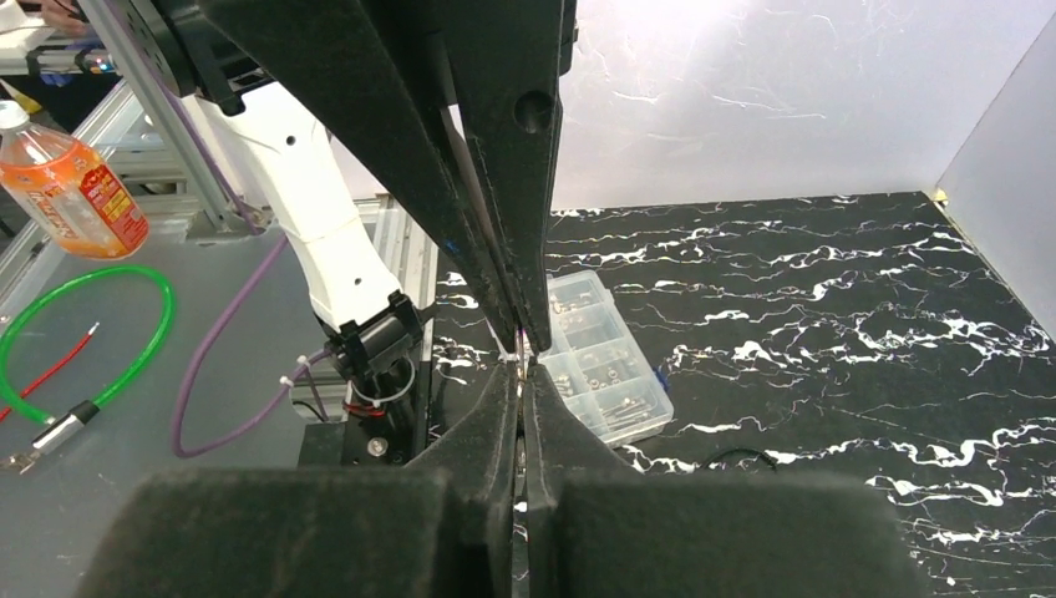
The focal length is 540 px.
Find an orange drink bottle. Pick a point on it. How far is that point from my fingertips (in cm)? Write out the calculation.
Where the fingertips would meet: pixel (500, 368), depth: about 14.9 cm
Orange drink bottle: pixel (67, 187), depth: about 61.6 cm
Ahead = object depth - fingertip depth = 61.6 - 14.9 = 46.7 cm
Right of the fingertips: about -52.4 cm
Down from the fingertips: about -15.2 cm
Distance = sqrt(ahead^2 + right^2 + down^2) = sqrt(46.7^2 + (-52.4)^2 + (-15.2)^2) = 71.8 cm
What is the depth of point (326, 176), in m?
0.38
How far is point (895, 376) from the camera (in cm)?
57.8
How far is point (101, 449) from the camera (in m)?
0.54
